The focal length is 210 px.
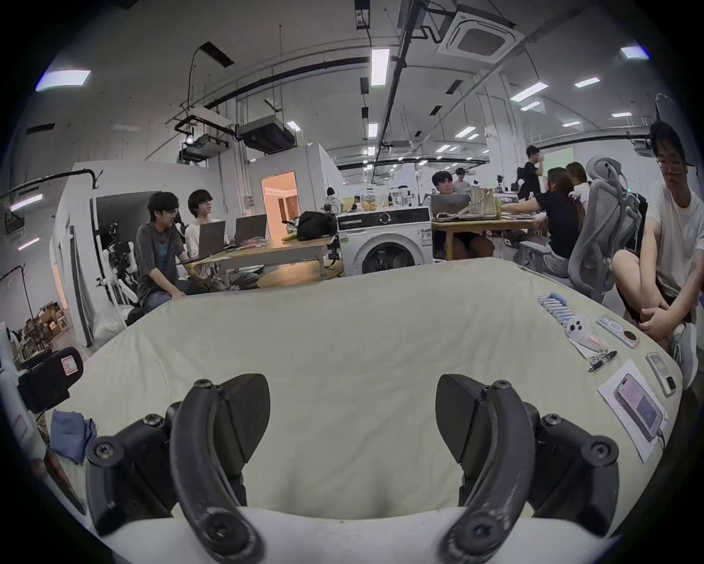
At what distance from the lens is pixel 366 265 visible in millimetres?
1362

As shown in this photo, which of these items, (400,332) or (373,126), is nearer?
(400,332)

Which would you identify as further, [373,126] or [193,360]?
[373,126]

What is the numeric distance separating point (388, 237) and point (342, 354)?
96.3 centimetres

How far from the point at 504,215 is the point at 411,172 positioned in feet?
21.84

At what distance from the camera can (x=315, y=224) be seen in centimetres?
119.4

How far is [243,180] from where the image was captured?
5242 mm

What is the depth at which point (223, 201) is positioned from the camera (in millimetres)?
5084

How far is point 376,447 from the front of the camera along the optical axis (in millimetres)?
224

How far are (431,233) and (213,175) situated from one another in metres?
6.43

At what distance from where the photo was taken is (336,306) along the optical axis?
2.242 ft

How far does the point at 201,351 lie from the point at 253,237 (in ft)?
3.92

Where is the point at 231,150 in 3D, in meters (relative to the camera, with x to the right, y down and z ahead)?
(-3.505, -3.844, 4.646)

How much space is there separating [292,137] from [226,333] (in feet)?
21.07

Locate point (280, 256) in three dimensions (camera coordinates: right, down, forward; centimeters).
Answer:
(-42.7, -15.8, 119.9)

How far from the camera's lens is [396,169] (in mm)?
6792

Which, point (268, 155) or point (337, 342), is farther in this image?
point (268, 155)

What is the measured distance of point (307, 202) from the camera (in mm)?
5848

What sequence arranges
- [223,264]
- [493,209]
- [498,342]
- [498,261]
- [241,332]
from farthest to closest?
[223,264], [493,209], [498,261], [241,332], [498,342]

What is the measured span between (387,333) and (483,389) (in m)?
0.42

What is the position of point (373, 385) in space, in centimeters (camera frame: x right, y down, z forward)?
(3.8, 18.2, 33.9)

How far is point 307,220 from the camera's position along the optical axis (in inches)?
47.43

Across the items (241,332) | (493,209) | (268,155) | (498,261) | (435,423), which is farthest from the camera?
(268,155)
